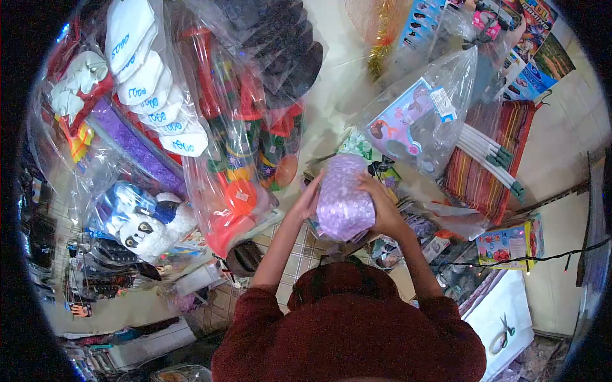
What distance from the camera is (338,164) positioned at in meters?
0.51

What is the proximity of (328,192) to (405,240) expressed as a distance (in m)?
0.19

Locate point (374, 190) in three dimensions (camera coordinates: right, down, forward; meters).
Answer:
(0.109, 0.002, 0.373)

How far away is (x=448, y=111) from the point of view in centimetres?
28.1

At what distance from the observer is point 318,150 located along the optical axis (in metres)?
0.82

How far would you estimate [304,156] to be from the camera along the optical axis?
80.7cm

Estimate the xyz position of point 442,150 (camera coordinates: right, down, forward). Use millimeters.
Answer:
(270, -84, 360)

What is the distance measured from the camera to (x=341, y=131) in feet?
2.53

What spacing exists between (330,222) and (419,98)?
12.08 inches

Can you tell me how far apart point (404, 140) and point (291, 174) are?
27.2 cm

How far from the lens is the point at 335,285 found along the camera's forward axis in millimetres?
502

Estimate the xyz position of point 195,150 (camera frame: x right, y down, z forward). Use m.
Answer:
(-0.160, -0.051, 0.215)

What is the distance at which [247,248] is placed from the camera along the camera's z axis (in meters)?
1.28

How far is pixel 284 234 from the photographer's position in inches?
17.31

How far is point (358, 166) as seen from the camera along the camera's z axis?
1.600ft
